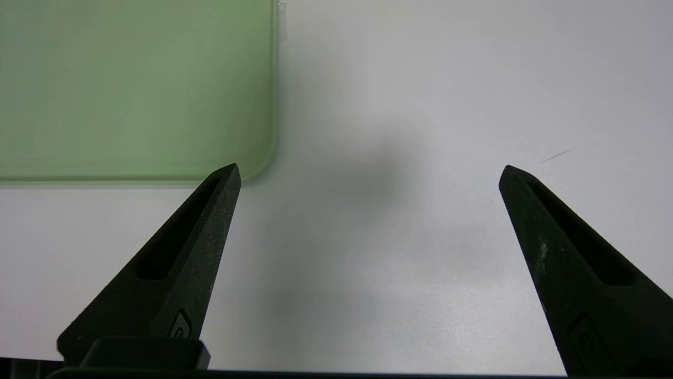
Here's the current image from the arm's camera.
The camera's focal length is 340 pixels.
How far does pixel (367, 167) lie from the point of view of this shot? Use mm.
249 millimetres

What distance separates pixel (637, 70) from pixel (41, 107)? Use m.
0.453 metres

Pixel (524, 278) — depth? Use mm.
234 millimetres

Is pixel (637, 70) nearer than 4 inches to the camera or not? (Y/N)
N

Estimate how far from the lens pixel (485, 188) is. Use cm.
23.9 centimetres

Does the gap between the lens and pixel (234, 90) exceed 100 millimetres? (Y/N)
Y

